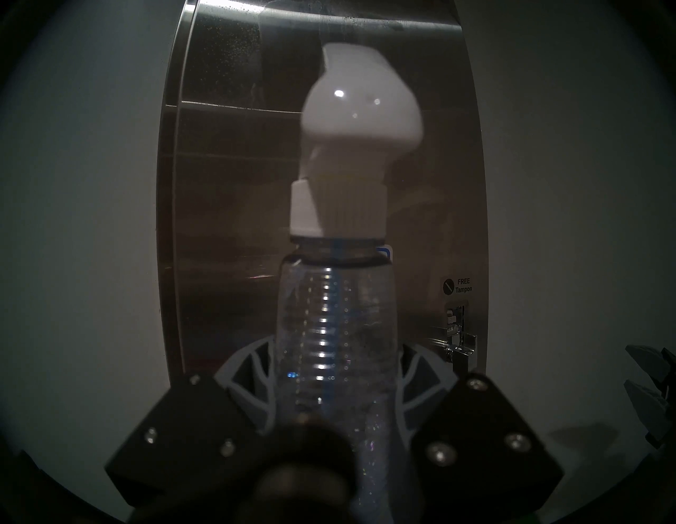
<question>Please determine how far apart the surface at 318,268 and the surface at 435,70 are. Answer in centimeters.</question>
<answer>approx. 28.8 centimeters</answer>
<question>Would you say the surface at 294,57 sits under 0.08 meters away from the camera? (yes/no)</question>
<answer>no</answer>
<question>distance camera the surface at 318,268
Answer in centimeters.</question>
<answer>approx. 7.6 centimeters</answer>
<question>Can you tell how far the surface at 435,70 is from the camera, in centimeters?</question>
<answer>approx. 24.4 centimeters</answer>
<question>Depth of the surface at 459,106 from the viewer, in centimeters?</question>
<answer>approx. 25.9 centimeters</answer>
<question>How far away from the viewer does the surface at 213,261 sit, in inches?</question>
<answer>approx. 6.2 inches</answer>
